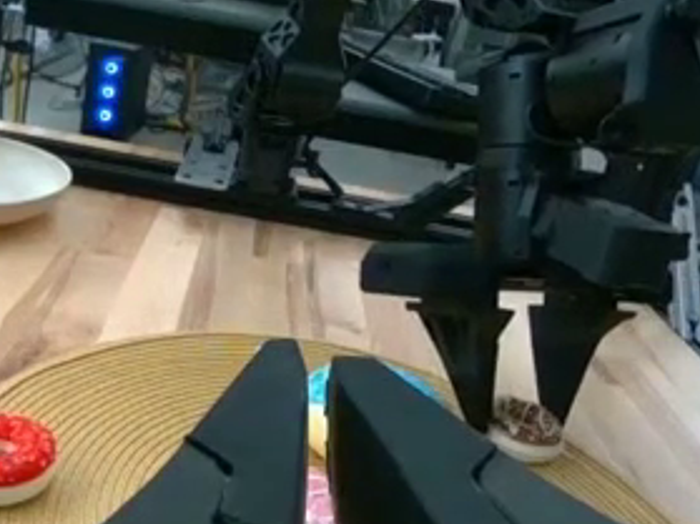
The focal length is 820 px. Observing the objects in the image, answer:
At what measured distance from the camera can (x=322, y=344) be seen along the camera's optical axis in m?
0.522

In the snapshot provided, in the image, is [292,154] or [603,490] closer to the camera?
[603,490]

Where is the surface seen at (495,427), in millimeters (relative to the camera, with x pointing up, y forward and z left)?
(-90, 456, -77)

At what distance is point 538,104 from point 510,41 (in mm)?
43

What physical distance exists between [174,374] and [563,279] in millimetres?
209

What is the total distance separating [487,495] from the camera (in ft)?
0.224

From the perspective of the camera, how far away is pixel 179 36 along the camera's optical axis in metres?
0.936

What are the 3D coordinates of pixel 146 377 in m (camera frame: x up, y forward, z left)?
(-0.063, 0.437, 0.112)

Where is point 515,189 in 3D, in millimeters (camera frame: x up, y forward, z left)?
(36, 414, -80)

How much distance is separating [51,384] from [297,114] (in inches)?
15.55

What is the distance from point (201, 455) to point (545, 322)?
38.1 centimetres

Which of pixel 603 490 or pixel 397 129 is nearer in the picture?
pixel 603 490

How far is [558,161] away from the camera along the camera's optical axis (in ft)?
1.392

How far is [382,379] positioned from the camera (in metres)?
0.093

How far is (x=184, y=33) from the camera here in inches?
36.73

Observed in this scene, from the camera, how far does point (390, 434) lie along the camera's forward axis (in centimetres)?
7.9

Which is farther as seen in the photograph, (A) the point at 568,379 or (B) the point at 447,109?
(B) the point at 447,109

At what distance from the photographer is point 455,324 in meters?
0.450

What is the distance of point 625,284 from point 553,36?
136 mm

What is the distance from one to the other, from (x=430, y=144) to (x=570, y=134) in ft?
1.346

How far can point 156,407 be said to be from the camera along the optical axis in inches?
16.38
